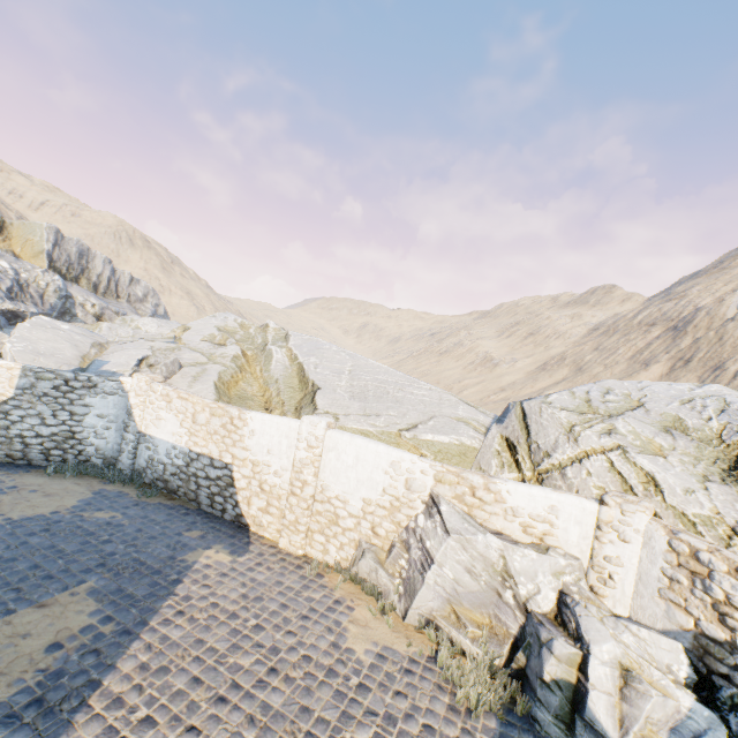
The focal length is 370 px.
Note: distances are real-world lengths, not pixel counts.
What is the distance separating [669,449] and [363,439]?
6.82 metres

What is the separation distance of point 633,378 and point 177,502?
45757 millimetres

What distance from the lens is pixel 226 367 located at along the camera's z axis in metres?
16.0

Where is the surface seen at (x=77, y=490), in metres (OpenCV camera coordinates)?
(-7.93, 3.31, 10.05)

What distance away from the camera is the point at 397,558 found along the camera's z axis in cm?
767

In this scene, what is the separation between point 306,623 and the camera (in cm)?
661

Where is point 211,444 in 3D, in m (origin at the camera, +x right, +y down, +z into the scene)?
(-4.39, 2.11, 10.29)

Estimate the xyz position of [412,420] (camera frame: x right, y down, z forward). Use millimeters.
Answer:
(1390, 1649, 11859)

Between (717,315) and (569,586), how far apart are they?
2051 inches

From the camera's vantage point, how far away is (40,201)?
231 ft

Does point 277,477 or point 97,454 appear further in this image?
point 97,454

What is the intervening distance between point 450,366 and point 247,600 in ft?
228

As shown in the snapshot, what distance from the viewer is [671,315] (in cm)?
5025

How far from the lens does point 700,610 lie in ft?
17.2

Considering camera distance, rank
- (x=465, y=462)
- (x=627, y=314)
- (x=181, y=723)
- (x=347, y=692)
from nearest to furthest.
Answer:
(x=181, y=723) → (x=347, y=692) → (x=465, y=462) → (x=627, y=314)

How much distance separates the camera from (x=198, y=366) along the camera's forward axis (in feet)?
52.4

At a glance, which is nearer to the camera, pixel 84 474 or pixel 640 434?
pixel 640 434

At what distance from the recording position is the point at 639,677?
489 centimetres

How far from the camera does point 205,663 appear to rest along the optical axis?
5434mm

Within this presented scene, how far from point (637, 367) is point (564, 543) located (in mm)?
46198

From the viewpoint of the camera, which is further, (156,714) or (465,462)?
(465,462)

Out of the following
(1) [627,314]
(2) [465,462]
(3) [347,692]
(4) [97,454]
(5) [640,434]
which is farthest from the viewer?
(1) [627,314]

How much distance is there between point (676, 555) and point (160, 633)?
318 inches
